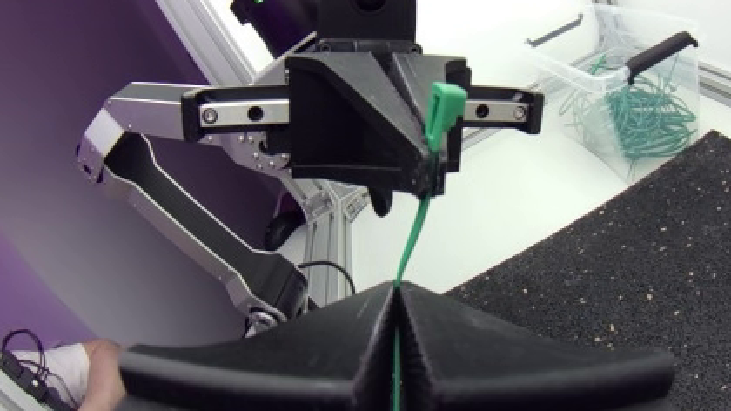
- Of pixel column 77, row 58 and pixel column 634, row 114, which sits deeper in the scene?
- It would be pixel column 77, row 58.
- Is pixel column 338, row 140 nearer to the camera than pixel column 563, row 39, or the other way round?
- Pixel column 338, row 140 sits closer.
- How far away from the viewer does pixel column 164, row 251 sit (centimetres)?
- Depth: 153 cm.
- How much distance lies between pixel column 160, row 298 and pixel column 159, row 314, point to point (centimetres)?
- Around 7 cm.
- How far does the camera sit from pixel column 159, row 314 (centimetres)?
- Close to 135 cm.
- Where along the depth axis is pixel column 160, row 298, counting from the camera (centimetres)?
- That's 140 cm.
